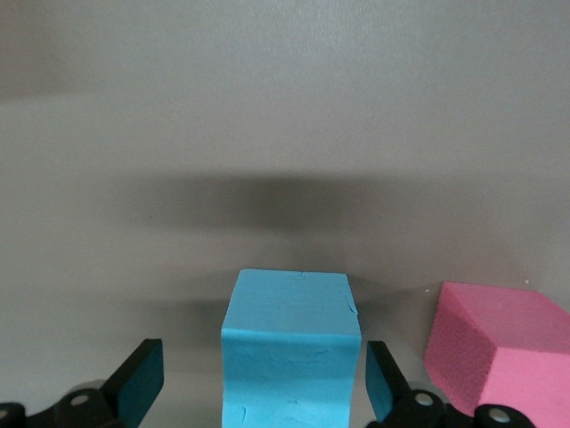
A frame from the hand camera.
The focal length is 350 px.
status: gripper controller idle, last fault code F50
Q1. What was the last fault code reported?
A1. Fault code F50

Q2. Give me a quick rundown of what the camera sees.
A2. A blue block sits between two black gripper fingers at the bottom of the frame, with a pink block off to the right. The rest is a plain grey surface with some soft shadows.

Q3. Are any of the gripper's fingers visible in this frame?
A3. Yes, two black gripper fingers show at the bottom of the frame.

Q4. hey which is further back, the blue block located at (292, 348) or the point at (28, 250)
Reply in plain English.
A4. The point at (28, 250), it's more distant.

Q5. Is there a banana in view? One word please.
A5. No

